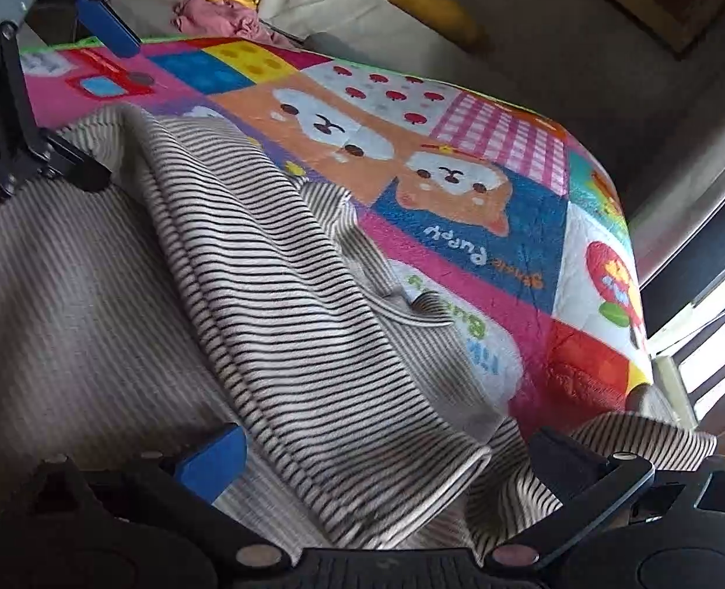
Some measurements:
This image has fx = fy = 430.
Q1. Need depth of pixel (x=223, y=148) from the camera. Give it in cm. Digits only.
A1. 23.0

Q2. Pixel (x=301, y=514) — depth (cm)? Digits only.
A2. 13.8

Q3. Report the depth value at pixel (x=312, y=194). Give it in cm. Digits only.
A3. 25.3

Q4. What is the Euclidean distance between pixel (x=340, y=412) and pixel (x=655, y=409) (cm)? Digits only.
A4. 24.6

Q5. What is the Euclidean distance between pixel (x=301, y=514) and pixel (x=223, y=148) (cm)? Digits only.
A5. 19.4

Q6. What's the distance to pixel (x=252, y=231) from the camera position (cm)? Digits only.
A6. 19.6

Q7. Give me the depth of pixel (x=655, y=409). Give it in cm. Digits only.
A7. 26.2

